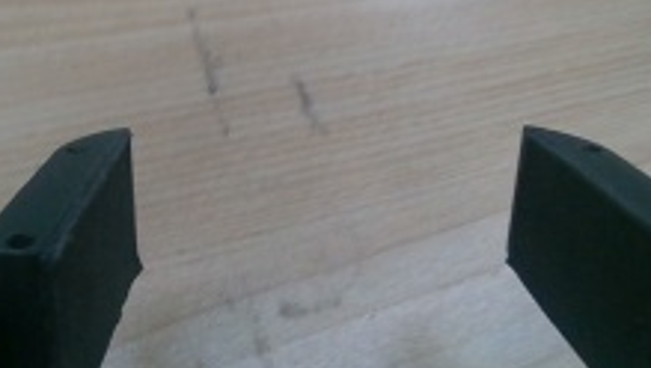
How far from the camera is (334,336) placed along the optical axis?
0.422 feet

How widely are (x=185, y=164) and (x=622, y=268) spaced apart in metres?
0.093

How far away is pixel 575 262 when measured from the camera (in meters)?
0.090

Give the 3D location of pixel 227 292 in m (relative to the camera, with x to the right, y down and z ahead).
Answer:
(-0.020, 0.022, 0.131)

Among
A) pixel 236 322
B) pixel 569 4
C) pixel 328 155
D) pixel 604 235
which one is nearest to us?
pixel 604 235

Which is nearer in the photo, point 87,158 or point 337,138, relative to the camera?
point 87,158

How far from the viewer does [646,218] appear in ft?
0.251

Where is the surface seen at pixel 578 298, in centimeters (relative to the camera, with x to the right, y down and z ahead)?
(3.3, 1.5, 9.0)

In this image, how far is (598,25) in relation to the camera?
18.1 centimetres

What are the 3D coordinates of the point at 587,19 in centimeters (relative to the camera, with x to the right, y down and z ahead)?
(7.1, -4.6, 18.2)

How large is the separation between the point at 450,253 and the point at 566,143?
1.97 inches

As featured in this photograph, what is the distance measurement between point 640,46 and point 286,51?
0.311 ft

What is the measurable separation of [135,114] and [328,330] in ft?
0.221

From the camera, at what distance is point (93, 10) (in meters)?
0.164

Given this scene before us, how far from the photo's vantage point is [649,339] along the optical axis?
7.6 centimetres

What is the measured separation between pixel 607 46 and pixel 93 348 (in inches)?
6.05

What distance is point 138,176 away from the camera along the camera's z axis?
0.141 m

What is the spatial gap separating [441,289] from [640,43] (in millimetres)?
95

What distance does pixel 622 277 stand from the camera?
3.16 inches

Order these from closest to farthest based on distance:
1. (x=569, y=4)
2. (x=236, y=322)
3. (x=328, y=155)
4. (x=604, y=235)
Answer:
(x=604, y=235)
(x=236, y=322)
(x=328, y=155)
(x=569, y=4)

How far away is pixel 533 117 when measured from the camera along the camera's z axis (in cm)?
16.2

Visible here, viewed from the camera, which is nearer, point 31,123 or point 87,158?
point 87,158

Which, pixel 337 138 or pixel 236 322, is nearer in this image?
pixel 236 322
